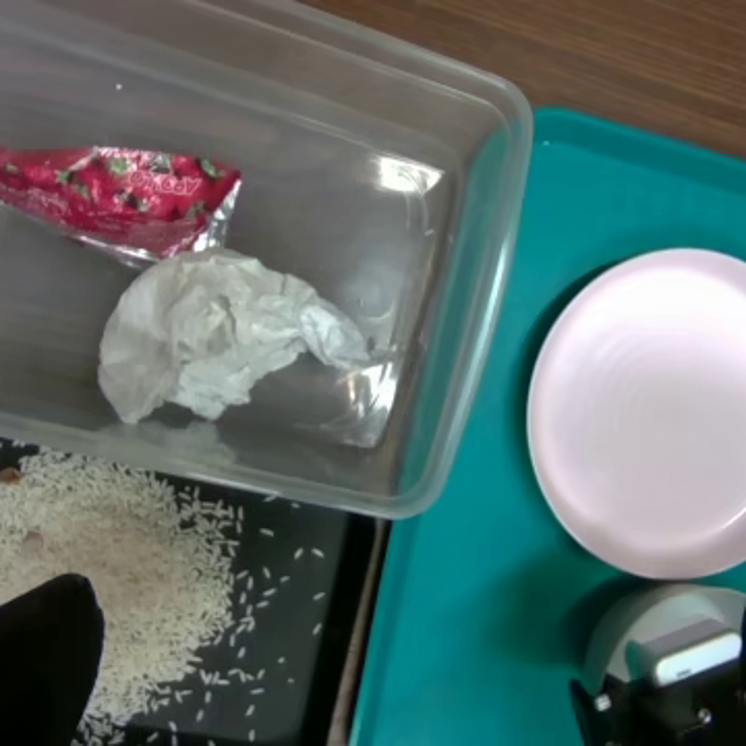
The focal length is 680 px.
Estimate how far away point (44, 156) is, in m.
0.305
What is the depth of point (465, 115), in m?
0.302
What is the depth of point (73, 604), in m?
0.088
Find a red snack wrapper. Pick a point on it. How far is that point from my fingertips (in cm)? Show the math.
Where the fingertips would meet: at (419, 613), depth ~ 9.5 cm
Red snack wrapper: at (135, 199), depth ~ 32.6 cm
Forward = object depth - fingertip depth = 32.6 - 9.5 = 23.1 cm
Right of the fingertips ~ -14.0 cm
Down from the fingertips ~ -11.9 cm
Straight-line distance = sqrt(forward**2 + right**2 + down**2) = sqrt(23.1**2 + (-14.0)**2 + (-11.9)**2) = 29.5 cm
